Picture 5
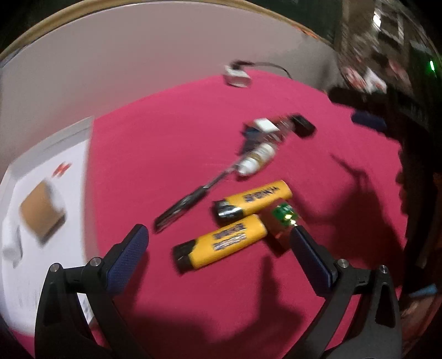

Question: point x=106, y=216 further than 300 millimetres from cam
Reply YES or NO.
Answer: NO

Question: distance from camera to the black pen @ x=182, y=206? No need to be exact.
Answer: It's 154 millimetres away.

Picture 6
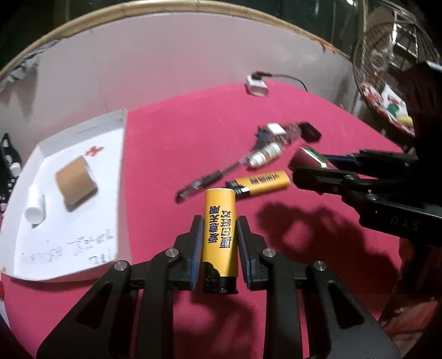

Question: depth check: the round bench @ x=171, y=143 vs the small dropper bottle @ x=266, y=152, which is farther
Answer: The round bench, by depth.

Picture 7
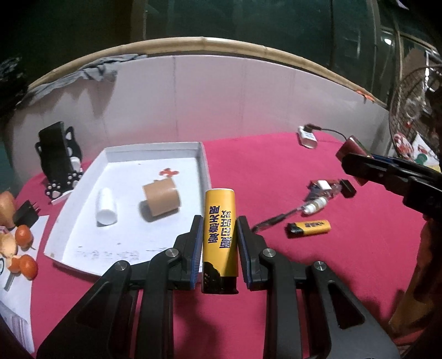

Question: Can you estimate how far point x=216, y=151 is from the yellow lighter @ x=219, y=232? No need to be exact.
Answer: About 346 millimetres apart.

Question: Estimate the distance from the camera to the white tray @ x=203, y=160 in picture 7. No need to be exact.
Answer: That's 347 millimetres.

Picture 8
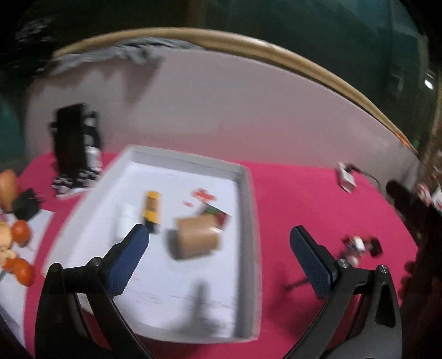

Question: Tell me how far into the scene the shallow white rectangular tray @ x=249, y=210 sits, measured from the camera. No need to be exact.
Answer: It's about 261 millimetres away.

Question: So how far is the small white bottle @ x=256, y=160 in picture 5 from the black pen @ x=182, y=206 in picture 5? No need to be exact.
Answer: 92 millimetres or so.

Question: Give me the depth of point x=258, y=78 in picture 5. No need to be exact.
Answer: It's roughly 459 millimetres from the lens.

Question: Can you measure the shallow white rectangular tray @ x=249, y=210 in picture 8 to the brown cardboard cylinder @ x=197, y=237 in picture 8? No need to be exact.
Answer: My estimate is 102 millimetres.

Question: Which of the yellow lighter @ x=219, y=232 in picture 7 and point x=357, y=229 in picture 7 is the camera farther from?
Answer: The farther one is point x=357, y=229 in picture 7.

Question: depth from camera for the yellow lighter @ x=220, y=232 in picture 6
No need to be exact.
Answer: The yellow lighter @ x=220, y=232 in picture 6 sits about 111 millimetres away.

